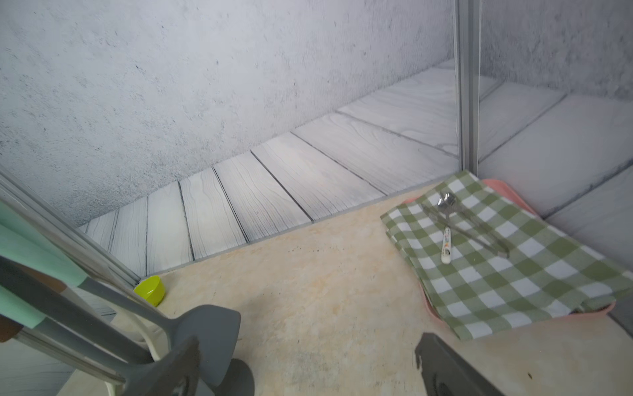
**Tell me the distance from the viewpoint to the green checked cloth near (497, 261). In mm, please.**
354mm

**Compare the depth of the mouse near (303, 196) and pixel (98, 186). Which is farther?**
Not in the image

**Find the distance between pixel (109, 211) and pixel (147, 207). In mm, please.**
138mm

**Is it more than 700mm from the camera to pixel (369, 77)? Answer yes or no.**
No

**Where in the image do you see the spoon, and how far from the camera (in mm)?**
(446, 227), 433mm

